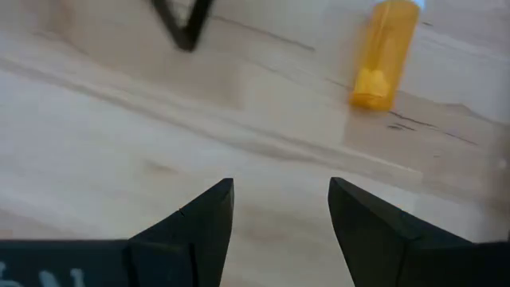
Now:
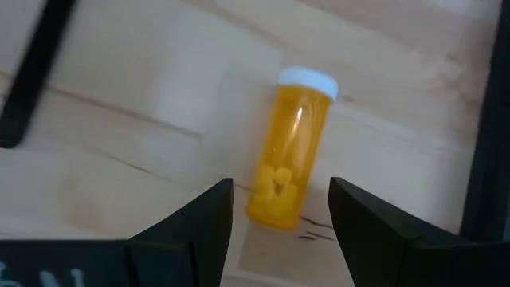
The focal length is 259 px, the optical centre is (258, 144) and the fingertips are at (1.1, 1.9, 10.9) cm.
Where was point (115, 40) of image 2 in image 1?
out of view
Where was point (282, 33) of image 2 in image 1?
out of view
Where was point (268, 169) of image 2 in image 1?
[365, 71]
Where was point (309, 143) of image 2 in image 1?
[398, 52]
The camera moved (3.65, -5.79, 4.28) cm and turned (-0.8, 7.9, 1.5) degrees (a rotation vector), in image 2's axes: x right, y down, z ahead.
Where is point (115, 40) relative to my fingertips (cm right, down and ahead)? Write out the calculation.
In image 1: out of view, so can't triangulate
Depth ≈ 11.2 cm
Right of the camera ≈ -6.3 cm
Down from the camera ≈ -4.6 cm
From the fingertips = (right, down, depth) - fingertips = (-6.3, -4.6, 11.2) - (1.1, 1.9, 10.9) = (-7.4, -6.5, 0.3) cm
Between the fingers? no
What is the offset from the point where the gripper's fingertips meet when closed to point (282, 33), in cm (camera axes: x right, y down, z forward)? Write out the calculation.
In image 1: out of view, so can't triangulate
Depth ≈ 12.4 cm
Right of the camera = (x - centre x) * depth / focal length = (282 - 258) * 12.4 / 259 = 1.1 cm
Down from the camera = (y - centre y) * depth / focal length = (33 - 144) * 12.4 / 259 = -5.3 cm
From the fingertips = (right, down, depth) - fingertips = (1.1, -5.3, 12.4) - (1.1, 1.9, 10.9) = (0.0, -7.2, 1.5) cm
Between the fingers? no
